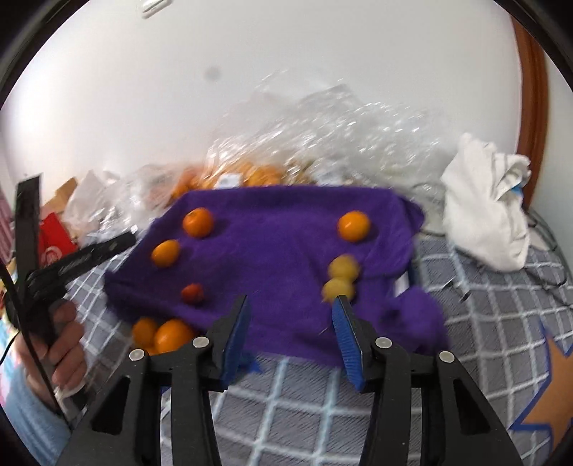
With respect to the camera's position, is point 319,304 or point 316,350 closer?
point 316,350

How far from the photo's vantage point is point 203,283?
9.11 inches

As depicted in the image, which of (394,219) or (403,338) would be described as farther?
(394,219)

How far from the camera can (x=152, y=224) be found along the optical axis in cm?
28.2

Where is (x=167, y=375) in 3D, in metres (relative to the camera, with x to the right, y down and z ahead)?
(-0.045, 0.048, 0.061)

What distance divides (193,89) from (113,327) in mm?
460

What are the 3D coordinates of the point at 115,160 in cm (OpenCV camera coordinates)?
(-56.2, -26.8, 50.4)

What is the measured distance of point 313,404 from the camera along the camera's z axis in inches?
5.17

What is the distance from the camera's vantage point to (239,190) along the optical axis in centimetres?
31.7

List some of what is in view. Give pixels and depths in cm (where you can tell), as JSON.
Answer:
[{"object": "white cloth", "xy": [491, 219]}, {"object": "small red fruit", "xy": [192, 293], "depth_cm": 20.0}, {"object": "towel", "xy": [279, 251], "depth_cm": 25.2}, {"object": "yellow fruits", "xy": [342, 276], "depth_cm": 19.2}]

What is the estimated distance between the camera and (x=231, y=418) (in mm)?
126

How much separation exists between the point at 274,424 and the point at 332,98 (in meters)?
0.444

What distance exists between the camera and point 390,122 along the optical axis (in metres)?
0.283

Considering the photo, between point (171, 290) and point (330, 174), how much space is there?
26.7 centimetres

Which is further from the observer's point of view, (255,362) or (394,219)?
(394,219)

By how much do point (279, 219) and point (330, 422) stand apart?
0.245 metres

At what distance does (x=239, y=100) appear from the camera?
363 millimetres

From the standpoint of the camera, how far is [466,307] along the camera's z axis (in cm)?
15.1
